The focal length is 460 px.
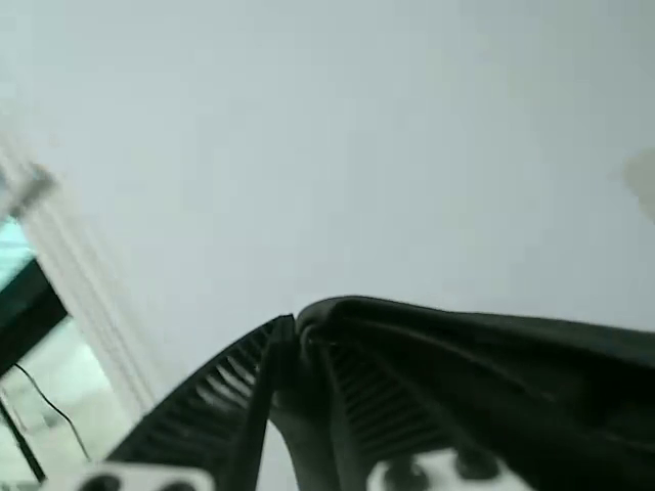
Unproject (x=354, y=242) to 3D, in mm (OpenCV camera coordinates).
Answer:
(36, 2, 467)

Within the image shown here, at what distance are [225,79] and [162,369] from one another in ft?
1.09

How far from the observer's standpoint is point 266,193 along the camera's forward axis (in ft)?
1.63

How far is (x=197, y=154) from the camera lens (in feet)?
1.72

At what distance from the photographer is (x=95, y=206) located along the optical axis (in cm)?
56.4

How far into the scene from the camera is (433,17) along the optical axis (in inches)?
17.74

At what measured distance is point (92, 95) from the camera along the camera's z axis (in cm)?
57.0

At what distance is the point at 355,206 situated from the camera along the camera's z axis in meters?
0.47

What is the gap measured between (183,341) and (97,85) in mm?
326

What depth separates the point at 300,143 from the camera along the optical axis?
1.601 ft

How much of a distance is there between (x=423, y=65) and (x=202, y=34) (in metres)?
0.25

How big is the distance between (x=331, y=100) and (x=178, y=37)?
203 mm

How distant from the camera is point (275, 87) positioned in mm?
499

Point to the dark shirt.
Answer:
(481, 352)

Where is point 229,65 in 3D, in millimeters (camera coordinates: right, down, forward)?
(-98, -193, 516)
